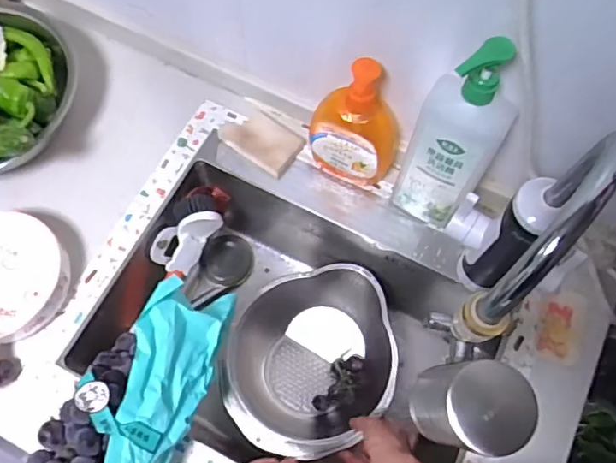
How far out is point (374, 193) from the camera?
721 millimetres

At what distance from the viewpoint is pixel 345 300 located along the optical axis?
79.3 cm

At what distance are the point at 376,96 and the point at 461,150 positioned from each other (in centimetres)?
11.5

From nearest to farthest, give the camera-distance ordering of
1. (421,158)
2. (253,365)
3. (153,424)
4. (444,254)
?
(153,424)
(421,158)
(444,254)
(253,365)

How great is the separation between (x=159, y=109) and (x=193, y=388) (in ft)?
1.282

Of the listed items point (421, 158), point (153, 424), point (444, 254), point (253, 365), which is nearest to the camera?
point (153, 424)

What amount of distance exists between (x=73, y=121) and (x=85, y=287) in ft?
0.783

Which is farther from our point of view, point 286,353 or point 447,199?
point 286,353

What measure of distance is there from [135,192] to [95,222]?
0.207 feet

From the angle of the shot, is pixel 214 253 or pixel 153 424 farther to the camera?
pixel 214 253

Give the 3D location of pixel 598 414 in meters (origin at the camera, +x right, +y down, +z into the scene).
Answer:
(0.375, 0.236, 0.719)

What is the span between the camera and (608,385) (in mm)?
733

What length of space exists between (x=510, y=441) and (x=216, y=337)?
1.114ft

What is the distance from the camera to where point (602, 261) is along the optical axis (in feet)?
2.119

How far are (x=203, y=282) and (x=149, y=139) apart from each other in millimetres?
238

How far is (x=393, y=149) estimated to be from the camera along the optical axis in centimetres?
66.9

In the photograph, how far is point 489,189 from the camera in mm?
688

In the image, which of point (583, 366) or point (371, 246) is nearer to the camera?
point (583, 366)

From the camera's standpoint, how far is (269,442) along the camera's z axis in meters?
0.690

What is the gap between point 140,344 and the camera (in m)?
0.546

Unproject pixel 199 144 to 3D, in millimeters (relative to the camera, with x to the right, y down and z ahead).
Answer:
(-144, -116, 740)

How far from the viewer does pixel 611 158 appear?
32.6cm

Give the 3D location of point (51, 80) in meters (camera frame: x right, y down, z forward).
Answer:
(-0.343, -0.202, 0.742)
